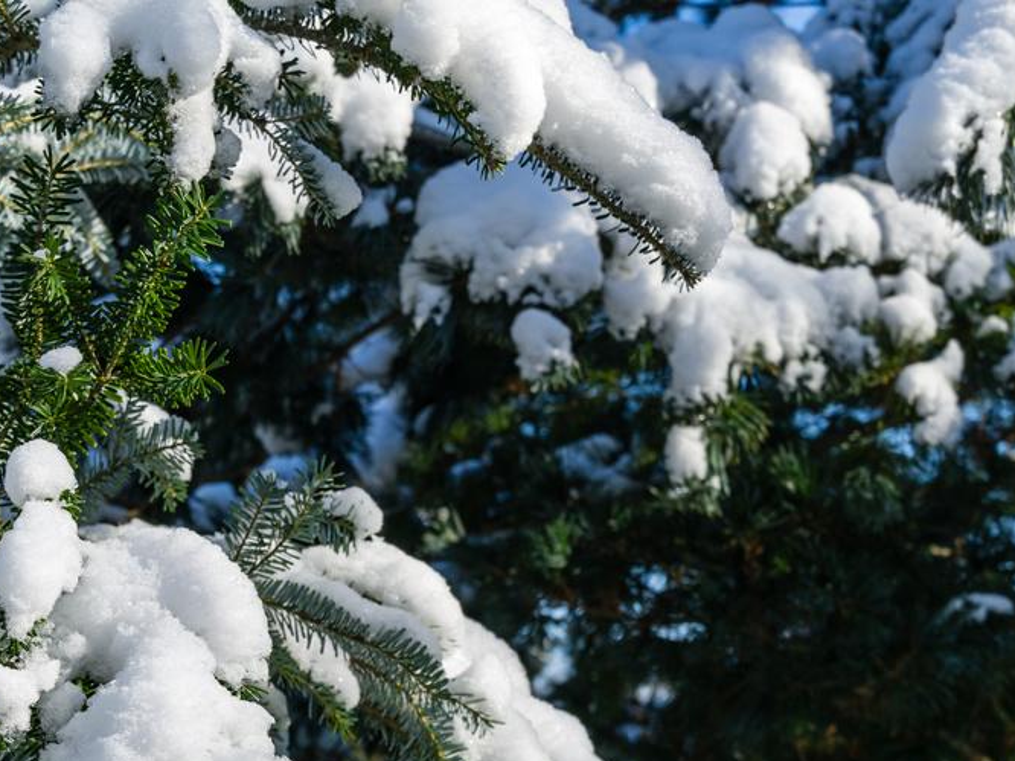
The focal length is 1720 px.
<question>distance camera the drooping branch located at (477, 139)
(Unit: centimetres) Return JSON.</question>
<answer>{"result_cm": 130}</answer>
